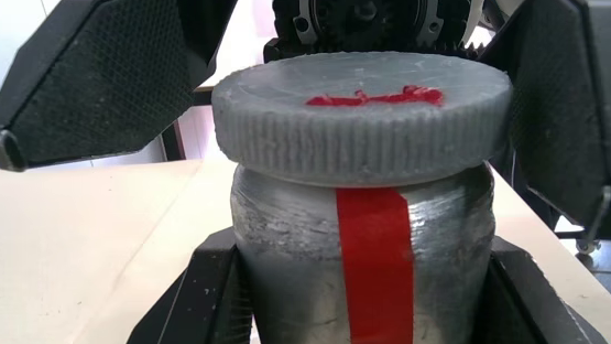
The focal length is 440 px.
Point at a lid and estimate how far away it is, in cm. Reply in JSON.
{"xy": [361, 119], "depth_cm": 5.6}
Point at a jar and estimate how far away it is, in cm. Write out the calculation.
Pixel: (363, 341)
Opposite edges: (242, 262), (487, 262)
Span in pixels = 487 - 242 = 245 px
True span ≈ 4.0 cm
Depth = focal length * true span / span in pixels = 440 * 4.0 / 245 = 7.2 cm
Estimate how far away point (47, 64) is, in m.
0.061
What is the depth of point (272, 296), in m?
0.072
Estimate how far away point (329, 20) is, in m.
0.117
